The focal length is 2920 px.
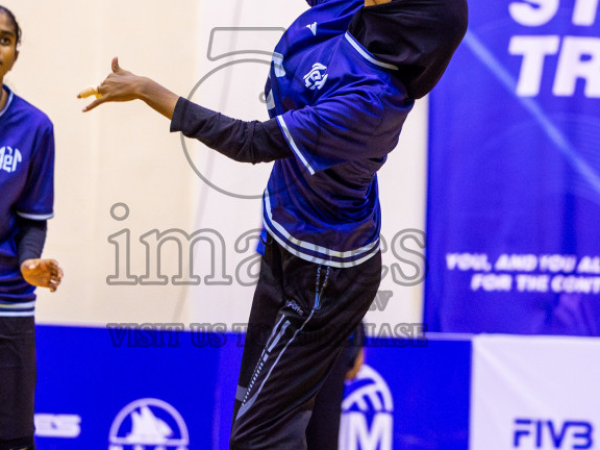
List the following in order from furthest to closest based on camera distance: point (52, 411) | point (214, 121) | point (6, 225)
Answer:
1. point (52, 411)
2. point (6, 225)
3. point (214, 121)

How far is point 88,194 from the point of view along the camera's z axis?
17486 mm

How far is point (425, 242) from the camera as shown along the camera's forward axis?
57.1 feet

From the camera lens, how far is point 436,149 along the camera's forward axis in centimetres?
1744

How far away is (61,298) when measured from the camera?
56.9ft

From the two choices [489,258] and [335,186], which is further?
[489,258]

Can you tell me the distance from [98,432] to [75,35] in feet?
9.33

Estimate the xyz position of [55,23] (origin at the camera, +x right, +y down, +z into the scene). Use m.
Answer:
(-1.46, -1.20, 17.36)

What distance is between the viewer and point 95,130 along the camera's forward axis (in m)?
17.5

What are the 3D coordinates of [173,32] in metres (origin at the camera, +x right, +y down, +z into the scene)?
(-0.76, -1.15, 17.48)

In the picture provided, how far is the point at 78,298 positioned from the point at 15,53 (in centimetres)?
758

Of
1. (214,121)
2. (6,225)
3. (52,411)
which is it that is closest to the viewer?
(214,121)

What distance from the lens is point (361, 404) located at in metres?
16.2

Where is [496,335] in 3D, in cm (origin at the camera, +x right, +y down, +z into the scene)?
(113, 64, 1677)

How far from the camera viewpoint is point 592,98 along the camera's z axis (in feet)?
56.7

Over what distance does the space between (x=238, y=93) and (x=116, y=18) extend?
89 cm

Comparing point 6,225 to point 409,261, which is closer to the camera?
point 6,225

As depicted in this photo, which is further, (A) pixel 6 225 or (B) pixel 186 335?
(B) pixel 186 335

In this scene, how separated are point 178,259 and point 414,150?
1.55 m

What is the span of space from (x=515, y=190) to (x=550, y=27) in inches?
38.8

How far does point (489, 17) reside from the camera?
56.8ft

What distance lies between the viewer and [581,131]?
1730cm

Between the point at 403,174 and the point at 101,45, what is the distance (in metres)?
1.97
